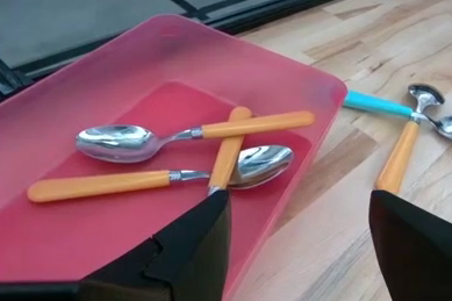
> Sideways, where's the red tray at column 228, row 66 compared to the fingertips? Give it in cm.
Left by 4.6 cm
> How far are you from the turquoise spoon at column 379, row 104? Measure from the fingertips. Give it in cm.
29.7 cm
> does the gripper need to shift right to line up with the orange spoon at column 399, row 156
Yep
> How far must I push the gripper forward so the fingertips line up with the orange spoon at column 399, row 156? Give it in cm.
21.7 cm
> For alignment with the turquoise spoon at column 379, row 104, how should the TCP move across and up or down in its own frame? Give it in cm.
Right by 10.3 cm and down by 3.9 cm
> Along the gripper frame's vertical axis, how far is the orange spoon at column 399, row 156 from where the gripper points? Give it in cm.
Down by 7.2 cm
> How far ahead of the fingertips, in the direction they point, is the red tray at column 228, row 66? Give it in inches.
10.0 in
